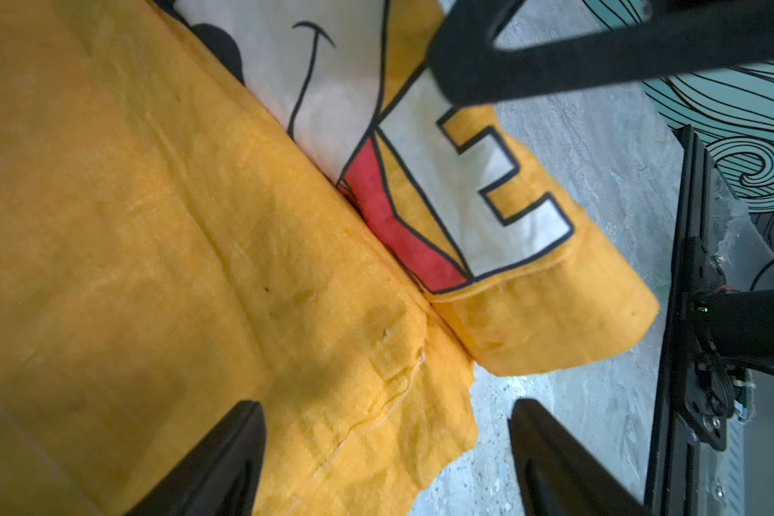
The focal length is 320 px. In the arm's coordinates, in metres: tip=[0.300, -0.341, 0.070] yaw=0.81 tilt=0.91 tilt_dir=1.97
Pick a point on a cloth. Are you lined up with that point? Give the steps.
Cloth: pixel (159, 275)
Where the gripper would land if it went straight down: (338, 395)
Gap right in the image ≈ -0.072 m
Gap up in the image ≈ 0.042 m
Image right, in the arm's axes = (cos(yaw), sin(yaw)) = (cos(0.81), sin(0.81)) = (0.689, 0.724)
Image up, in the arm's axes = (-sin(yaw), cos(yaw)) = (-0.724, 0.689)
Move = gap right × image right + gap up × image up = -0.072 × (0.689, 0.724) + 0.042 × (-0.724, 0.689) = (-0.080, -0.023) m
Target = tip + move = (0.300, -0.341) + (-0.080, -0.023) = (0.220, -0.364) m
Distance to move = √((-0.080)² + (-0.023)²) = 0.083 m
Lined up (within 0.02 m)? 0.083 ≥ 0.02, so no
